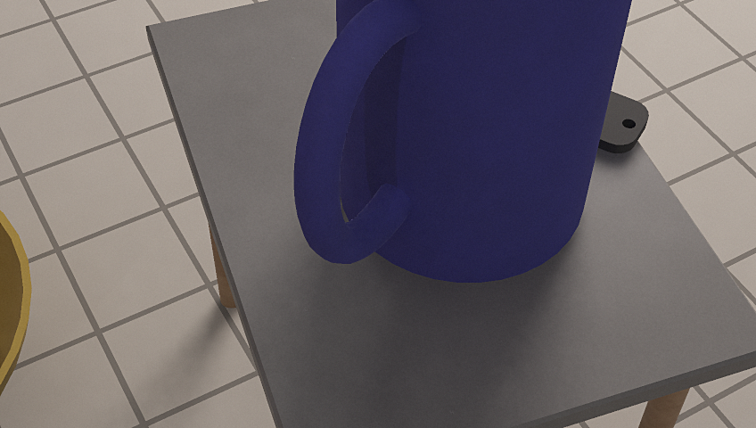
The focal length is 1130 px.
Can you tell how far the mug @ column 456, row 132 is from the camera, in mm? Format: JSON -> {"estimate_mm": 263}
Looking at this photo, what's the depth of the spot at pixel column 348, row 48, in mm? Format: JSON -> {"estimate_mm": 228}
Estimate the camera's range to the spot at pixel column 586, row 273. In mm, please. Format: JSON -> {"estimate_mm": 309}
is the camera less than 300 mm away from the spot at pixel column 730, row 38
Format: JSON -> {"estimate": false}
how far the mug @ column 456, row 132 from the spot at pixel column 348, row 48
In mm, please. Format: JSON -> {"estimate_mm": 45}
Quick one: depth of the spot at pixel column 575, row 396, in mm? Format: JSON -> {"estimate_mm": 283}
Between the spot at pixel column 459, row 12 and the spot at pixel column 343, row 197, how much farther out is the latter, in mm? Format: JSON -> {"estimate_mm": 82}
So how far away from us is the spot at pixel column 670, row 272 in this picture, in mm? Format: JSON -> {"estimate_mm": 309}
